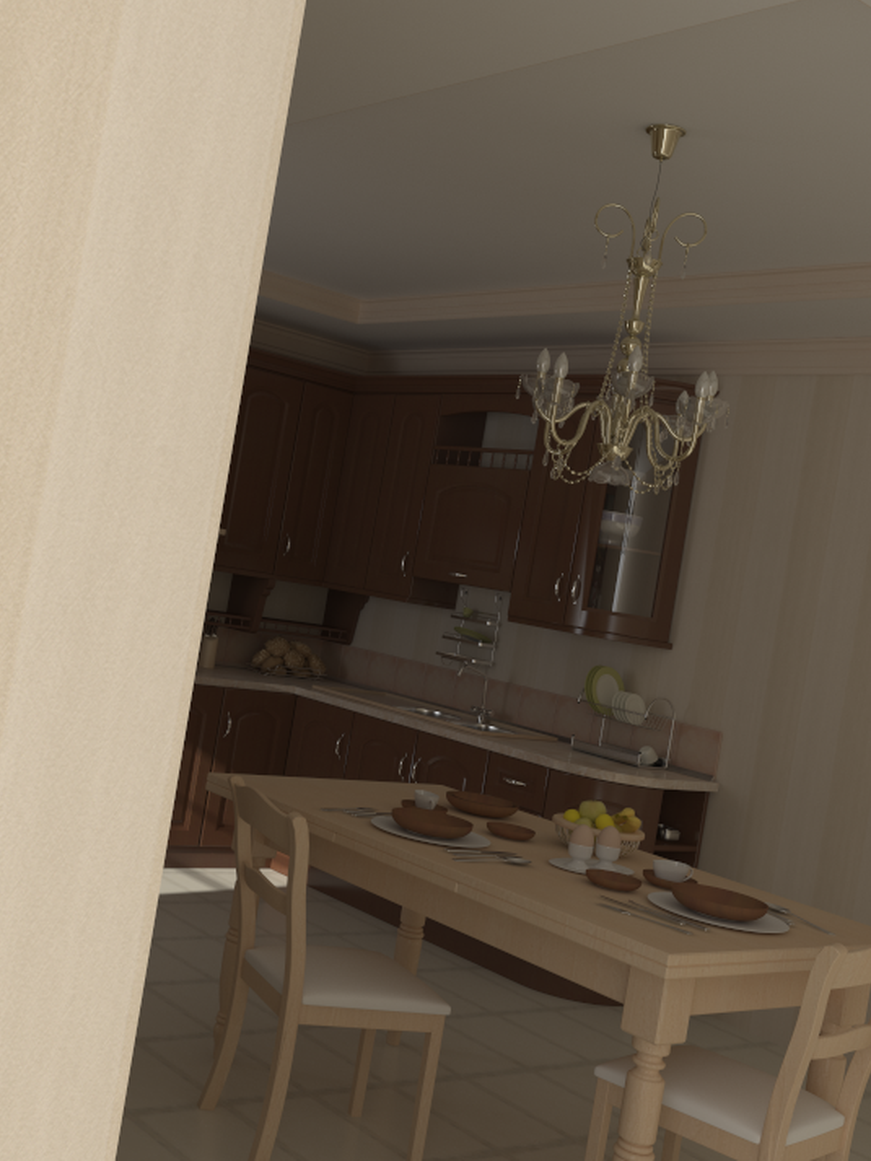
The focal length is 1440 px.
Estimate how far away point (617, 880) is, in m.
3.280
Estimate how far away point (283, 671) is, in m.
6.954
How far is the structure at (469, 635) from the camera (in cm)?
643.2
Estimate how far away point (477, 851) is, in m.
3.447
